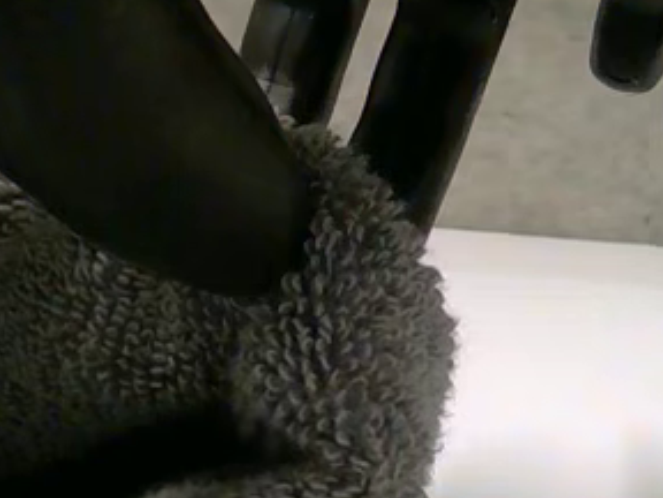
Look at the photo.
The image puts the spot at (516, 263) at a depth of 22.9 in.
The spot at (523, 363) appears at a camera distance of 15.8 in.
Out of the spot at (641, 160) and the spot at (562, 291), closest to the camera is the spot at (562, 291).
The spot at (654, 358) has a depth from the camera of 16.1 in.
